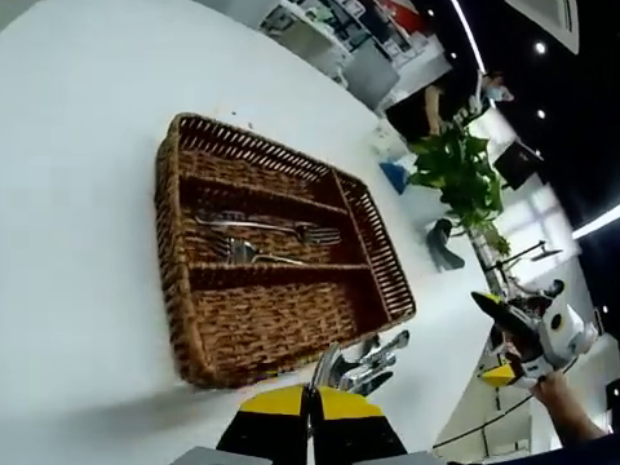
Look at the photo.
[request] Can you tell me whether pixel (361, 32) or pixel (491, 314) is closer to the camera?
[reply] pixel (491, 314)
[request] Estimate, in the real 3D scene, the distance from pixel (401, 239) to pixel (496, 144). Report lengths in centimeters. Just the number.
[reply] 502.2
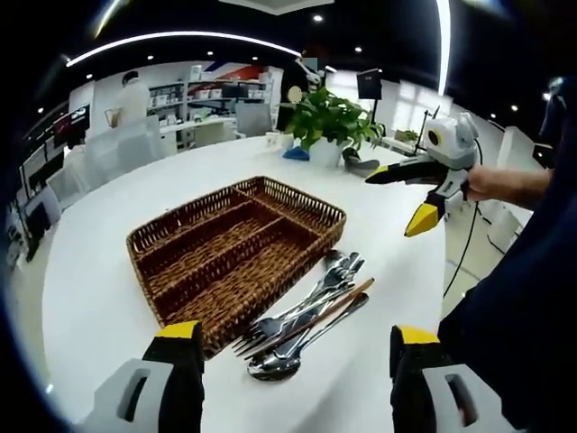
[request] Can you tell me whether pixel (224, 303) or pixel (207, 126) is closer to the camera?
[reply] pixel (224, 303)
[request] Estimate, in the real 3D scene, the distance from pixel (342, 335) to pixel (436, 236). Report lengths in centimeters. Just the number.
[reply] 42.3
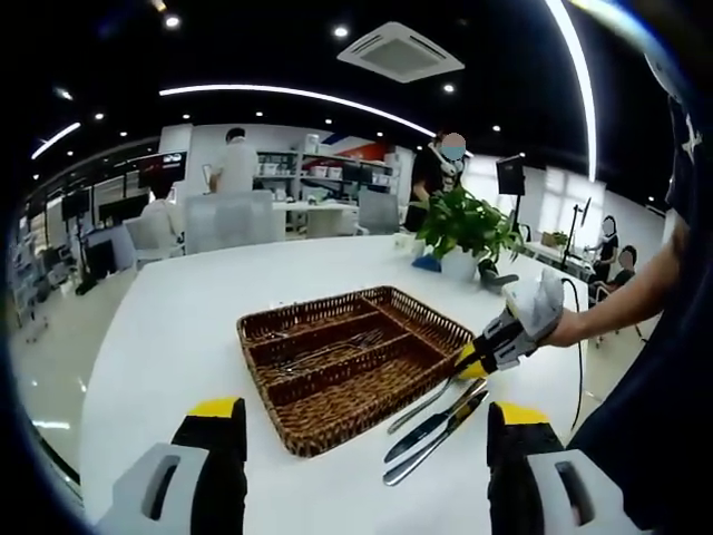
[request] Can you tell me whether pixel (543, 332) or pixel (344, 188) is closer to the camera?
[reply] pixel (543, 332)
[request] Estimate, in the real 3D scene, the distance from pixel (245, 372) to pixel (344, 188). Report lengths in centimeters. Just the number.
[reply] 455.0
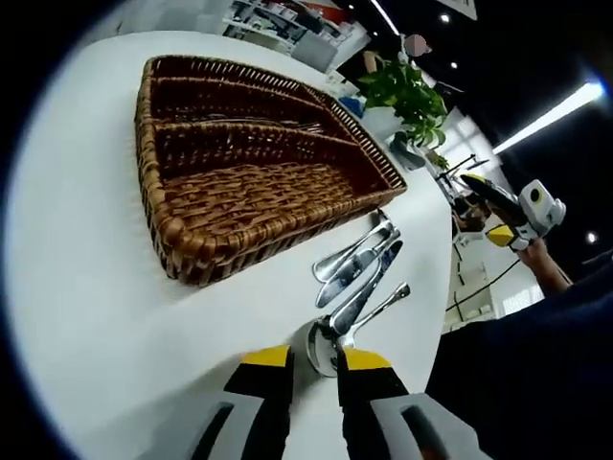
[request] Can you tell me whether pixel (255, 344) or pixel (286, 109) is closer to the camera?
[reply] pixel (255, 344)
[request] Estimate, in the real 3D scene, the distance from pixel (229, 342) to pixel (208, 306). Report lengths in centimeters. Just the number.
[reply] 2.3
